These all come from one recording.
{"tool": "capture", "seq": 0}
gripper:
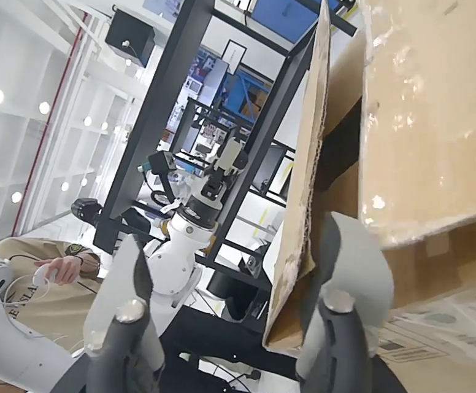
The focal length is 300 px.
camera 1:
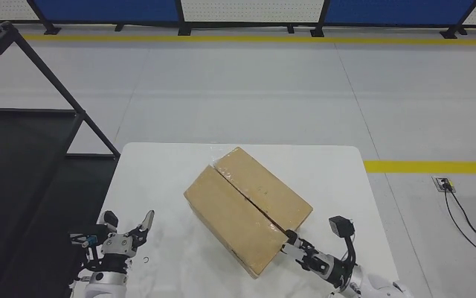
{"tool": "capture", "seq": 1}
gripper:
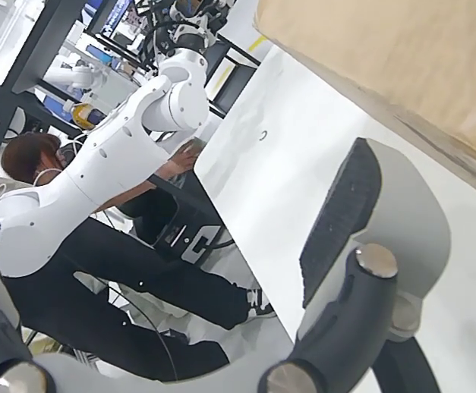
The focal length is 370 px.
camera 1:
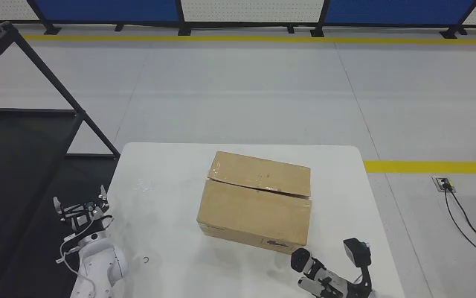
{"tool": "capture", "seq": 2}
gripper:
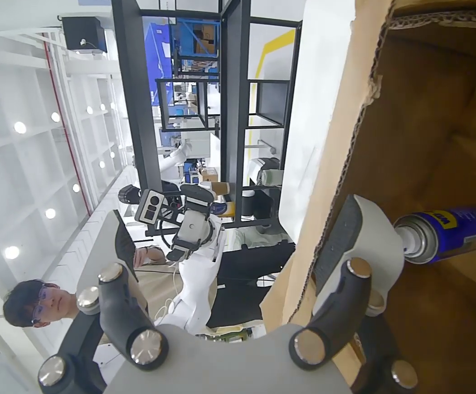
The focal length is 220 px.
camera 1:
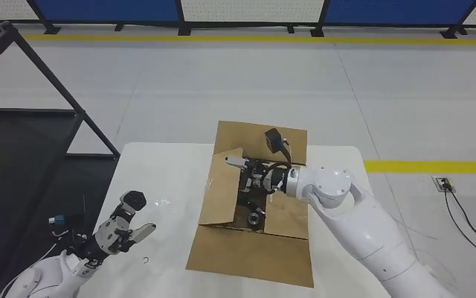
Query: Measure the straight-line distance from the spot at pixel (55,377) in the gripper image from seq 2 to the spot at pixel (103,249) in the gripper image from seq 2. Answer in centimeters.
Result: Around 4.3 centimetres
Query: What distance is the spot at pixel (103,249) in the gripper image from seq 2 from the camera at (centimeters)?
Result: Around 9.2 centimetres
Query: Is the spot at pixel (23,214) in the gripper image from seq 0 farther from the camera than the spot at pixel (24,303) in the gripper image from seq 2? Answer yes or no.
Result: Yes
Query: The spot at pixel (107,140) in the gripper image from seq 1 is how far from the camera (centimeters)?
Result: Around 50.4 centimetres
